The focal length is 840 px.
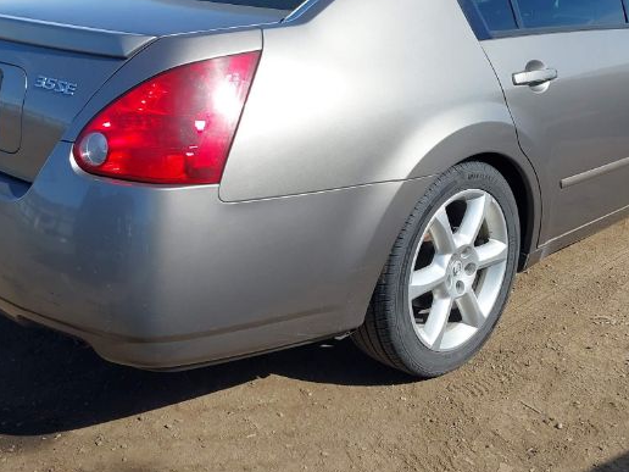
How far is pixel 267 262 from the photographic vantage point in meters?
2.34

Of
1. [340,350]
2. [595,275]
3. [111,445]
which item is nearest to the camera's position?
[111,445]

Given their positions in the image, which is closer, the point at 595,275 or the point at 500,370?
the point at 500,370

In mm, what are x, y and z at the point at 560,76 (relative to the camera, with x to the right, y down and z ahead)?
(916, -595, 3058)

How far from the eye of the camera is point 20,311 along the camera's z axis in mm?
2462

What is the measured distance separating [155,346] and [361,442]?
0.74m

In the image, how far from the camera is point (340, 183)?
2.39 metres

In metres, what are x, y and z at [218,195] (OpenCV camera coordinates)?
(-0.25, -0.11, 2.21)

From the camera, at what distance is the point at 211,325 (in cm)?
234

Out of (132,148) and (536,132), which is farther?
(536,132)

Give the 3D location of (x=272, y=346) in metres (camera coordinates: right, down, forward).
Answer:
(-0.12, 0.33, 2.52)

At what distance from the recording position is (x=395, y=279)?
8.65 ft

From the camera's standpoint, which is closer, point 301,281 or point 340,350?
point 301,281

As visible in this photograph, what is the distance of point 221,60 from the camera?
222 centimetres

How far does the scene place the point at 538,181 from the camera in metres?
3.08

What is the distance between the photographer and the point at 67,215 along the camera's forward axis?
7.30 ft

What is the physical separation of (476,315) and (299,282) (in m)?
0.89

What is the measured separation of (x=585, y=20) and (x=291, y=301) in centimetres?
181

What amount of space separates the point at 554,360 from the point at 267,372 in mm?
1058

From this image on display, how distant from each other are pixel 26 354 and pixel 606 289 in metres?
2.41

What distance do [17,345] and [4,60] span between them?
1.18 meters

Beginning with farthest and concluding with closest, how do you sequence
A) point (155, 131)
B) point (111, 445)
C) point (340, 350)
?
point (340, 350)
point (111, 445)
point (155, 131)

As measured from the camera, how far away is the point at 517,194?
10.3ft
